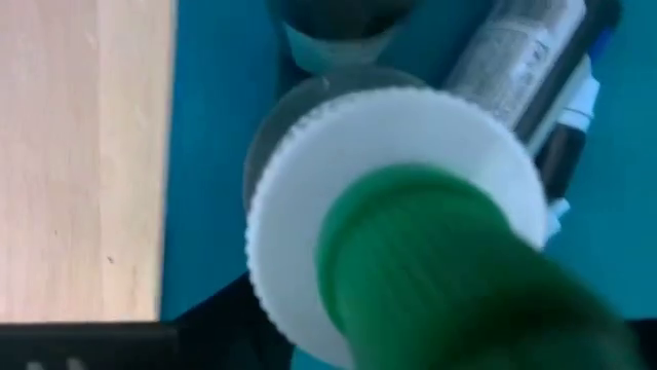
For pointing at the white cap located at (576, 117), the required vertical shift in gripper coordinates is up.
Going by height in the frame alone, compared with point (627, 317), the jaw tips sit higher.
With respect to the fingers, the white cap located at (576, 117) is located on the right.
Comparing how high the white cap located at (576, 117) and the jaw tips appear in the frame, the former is higher.
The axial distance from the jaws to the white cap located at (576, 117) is 1.4 centimetres.
